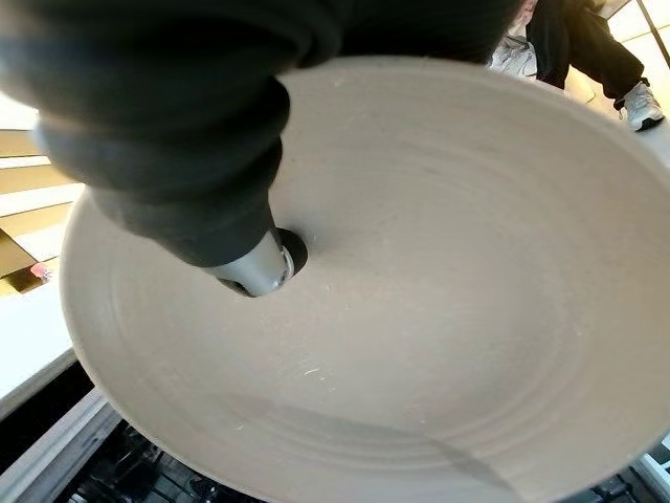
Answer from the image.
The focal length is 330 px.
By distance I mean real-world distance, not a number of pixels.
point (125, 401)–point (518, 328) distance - 167 millimetres
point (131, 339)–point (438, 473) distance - 153 millimetres
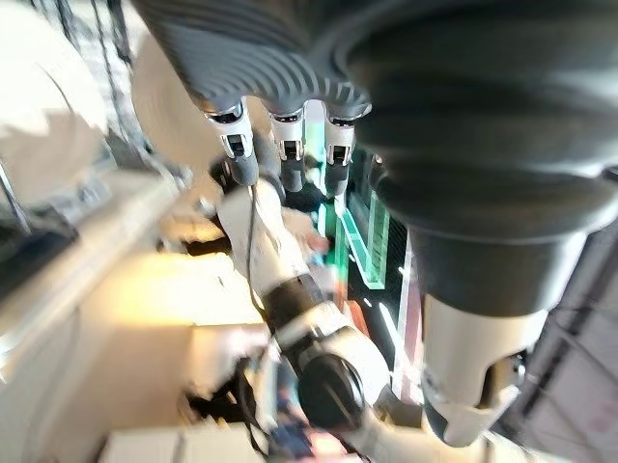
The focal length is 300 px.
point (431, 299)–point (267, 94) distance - 72 millimetres
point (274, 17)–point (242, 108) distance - 75 millimetres
